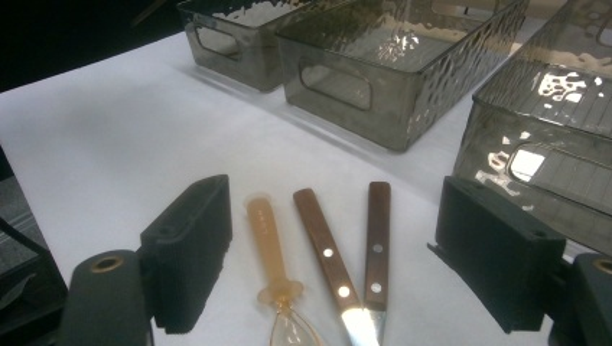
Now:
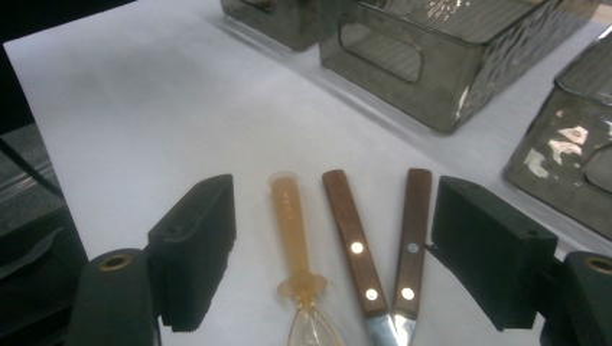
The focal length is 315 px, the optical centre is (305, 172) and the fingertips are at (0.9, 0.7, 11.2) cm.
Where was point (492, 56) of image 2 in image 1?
[427, 83]
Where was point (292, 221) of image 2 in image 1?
[267, 235]
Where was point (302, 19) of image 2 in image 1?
[267, 64]
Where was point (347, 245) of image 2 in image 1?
[319, 252]
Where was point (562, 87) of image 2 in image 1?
[479, 101]
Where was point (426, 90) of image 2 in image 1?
[379, 115]
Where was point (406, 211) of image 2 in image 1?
[369, 218]
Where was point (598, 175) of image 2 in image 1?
[521, 171]
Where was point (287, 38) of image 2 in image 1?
[255, 81]
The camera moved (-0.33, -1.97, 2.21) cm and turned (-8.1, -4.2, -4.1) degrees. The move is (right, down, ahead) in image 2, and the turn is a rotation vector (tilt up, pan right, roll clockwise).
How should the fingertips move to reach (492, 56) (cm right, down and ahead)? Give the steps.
In image 1: (427, 83)
Lens distortion: small
Corrected for the turn = (427, 83) rotated by (8.1, 4.2, 4.1) degrees = (470, 39)
Disparity in x = 470 - 492 = -22 px
Pixels from centre = 470 - 305 = 165 px
Depth = (focal length * move right - pixels from centre * move ahead) / disparity = (315 * (-0.33) - 165 * 2.21) / (-22) = (-103.95 - 364.65) / (-22) = -468.6 / (-22) = 21.3 cm
Right of the camera ≈ 12.8 cm
Down from the camera ≈ -7.9 cm
Offset = (right, down, depth) - fingertips = (12.8, -7.9, 21.3) - (0.9, 0.7, 11.2) = (11.9, -8.6, 10.1) cm
Between the fingers? no
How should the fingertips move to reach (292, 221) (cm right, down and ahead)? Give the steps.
In image 1: (267, 235)
Lens distortion: small
Corrected for the turn = (267, 235) rotated by (8.1, 4.2, 4.1) degrees = (288, 187)
Disparity in y = 187 - 221 = -34 px
Pixels from centre = 187 - 172 = 15 px
Depth = (focal length * move down - pixels from centre * move ahead) / disparity = (315 * (-1.97) - 15 * 2.21) / (-34) = (-620.55 - 33.15) / (-34) = -653.7 / (-34) = 19.2 cm
Right of the camera = (x - centre x) * depth / focal length = (292 - 305) * 19.2 / 315 = -0.8 cm
Down from the camera = (y - centre y) * depth / focal length = (221 - 172) * 19.2 / 315 = 3.0 cm
Offset = (right, down, depth) - fingertips = (-0.8, 3.0, 19.2) - (0.9, 0.7, 11.2) = (-1.7, 2.3, 8.0) cm
Between the fingers? no
